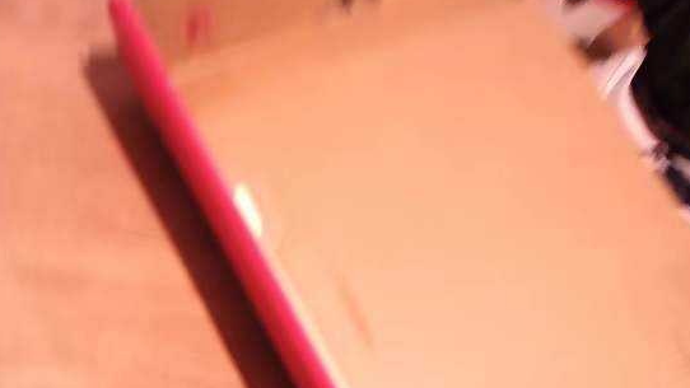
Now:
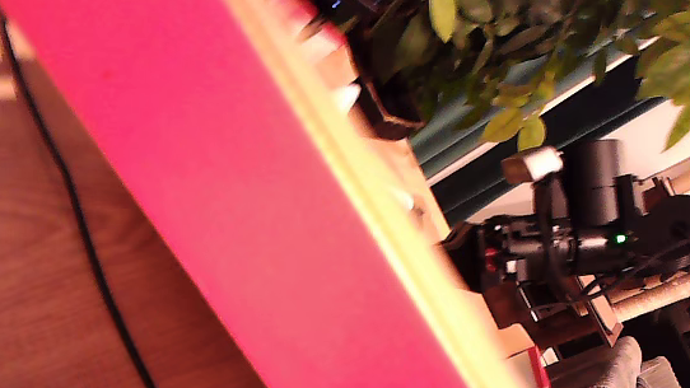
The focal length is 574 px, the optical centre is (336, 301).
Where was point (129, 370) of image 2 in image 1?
hidden
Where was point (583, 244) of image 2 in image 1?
out of view
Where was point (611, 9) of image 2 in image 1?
out of view
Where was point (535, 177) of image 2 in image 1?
out of view
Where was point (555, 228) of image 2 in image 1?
out of view
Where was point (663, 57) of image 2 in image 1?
out of view
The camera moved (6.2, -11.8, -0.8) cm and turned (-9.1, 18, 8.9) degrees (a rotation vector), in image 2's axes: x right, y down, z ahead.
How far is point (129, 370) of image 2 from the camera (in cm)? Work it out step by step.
In image 1: hidden, so can't triangulate
Depth: about 33.4 cm
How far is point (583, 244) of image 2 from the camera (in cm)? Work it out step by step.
In image 1: out of view, so can't triangulate
Depth: about 49.9 cm
